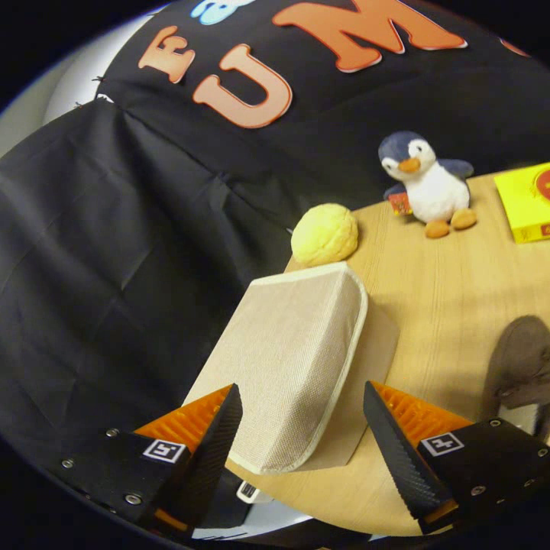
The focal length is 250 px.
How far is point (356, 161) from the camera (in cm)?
63.0
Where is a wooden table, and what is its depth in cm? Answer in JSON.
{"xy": [461, 290], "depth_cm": 32.5}
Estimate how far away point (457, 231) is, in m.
0.39
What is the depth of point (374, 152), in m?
0.57
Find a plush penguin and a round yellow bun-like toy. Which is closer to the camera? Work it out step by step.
Plush penguin: pixel (427, 183), depth ≈ 36.3 cm
Round yellow bun-like toy: pixel (325, 233), depth ≈ 49.5 cm
Depths: 36.3 < 49.5
Answer: plush penguin
